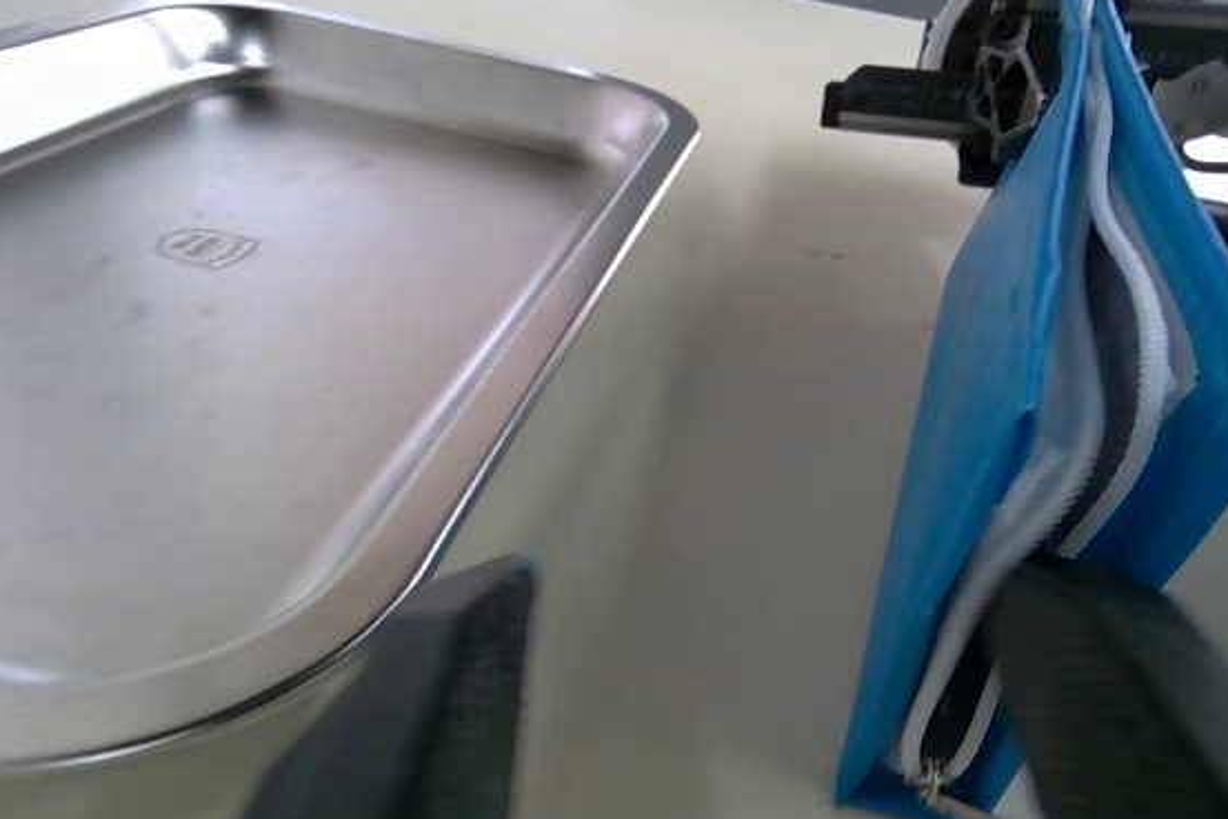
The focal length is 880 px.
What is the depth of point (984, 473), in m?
0.087
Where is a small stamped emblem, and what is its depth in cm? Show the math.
Location: (207, 249)
Endpoints: (159, 239), (247, 256)
Apparent size = √((247 - 159)² + (256 - 239)²) = 90 px
Real size ≈ 2.6 cm
Distance from the camera = focal length · real size / apparent size = 880 · 2.6 / 90 = 25.4 cm
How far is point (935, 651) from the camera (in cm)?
10.3
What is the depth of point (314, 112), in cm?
34.2
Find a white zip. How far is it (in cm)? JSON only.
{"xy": [969, 600], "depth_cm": 9.4}
